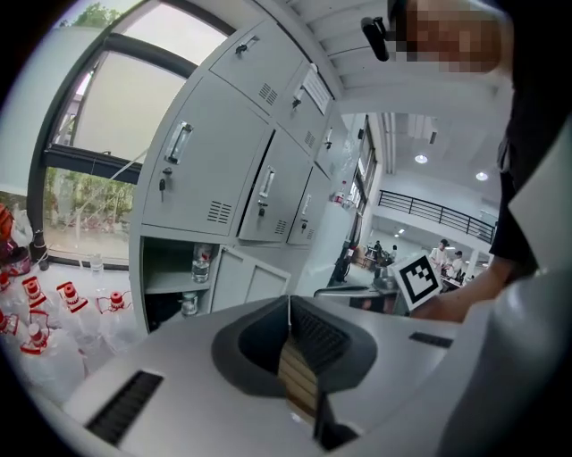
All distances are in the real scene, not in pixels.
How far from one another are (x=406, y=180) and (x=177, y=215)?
6.911m

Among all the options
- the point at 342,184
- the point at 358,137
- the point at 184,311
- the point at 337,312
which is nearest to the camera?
the point at 337,312

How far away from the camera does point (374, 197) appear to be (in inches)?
181.70

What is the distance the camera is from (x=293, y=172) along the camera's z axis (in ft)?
1.876

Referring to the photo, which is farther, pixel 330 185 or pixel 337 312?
pixel 330 185

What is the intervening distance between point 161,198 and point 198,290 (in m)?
0.438

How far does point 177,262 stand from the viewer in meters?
0.530

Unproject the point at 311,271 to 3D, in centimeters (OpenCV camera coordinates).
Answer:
(17.9, 31.2, 93.6)

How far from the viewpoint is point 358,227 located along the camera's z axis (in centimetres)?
245.5

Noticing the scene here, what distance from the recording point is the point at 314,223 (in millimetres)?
842

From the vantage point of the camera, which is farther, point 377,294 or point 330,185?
point 330,185

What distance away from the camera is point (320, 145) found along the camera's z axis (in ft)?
2.182

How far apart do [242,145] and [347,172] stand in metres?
1.009

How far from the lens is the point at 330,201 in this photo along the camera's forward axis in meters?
1.022

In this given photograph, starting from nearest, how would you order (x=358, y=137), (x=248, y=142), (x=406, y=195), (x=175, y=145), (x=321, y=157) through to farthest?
(x=175, y=145) → (x=248, y=142) → (x=321, y=157) → (x=358, y=137) → (x=406, y=195)

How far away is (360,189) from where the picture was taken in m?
3.738

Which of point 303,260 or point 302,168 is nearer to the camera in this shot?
point 302,168

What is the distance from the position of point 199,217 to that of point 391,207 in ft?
20.495

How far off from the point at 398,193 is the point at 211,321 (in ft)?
21.896

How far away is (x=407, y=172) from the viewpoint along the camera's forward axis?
14.063ft

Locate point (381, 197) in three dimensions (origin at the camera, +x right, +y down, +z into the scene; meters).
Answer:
(3.951, -1.290, 4.907)

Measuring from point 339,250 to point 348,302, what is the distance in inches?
45.40

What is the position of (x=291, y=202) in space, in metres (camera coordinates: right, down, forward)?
(0.025, -0.124, 0.625)
